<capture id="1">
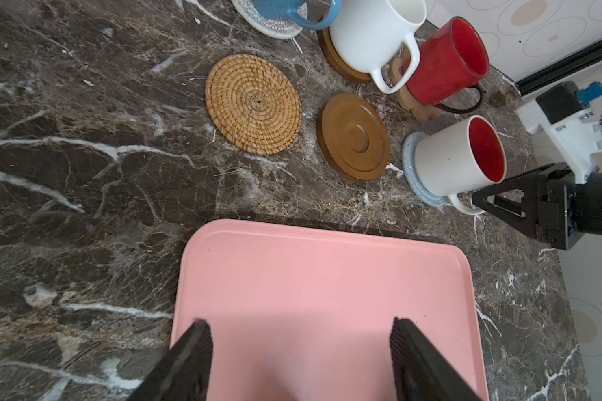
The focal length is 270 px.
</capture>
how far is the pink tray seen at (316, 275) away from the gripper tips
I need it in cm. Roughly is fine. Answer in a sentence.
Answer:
I estimate 19 cm.
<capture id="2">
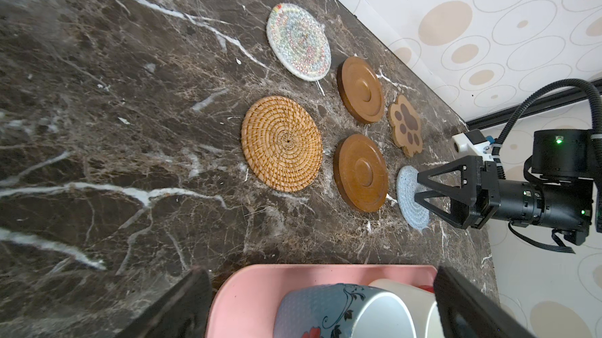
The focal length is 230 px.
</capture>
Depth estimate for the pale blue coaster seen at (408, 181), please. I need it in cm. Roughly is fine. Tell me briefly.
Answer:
About 40 cm from the camera.
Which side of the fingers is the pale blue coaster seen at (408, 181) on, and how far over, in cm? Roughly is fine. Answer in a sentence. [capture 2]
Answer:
It comes to 16 cm right.
